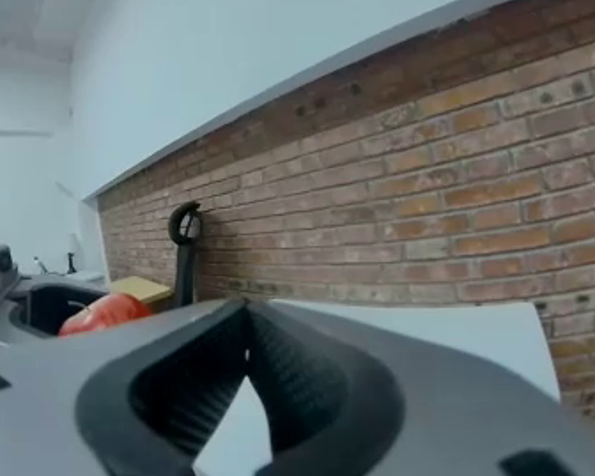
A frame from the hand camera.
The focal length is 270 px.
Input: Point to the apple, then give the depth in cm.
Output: (108, 317), 16.0 cm
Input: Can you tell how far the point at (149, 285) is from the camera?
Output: 139.0 cm.
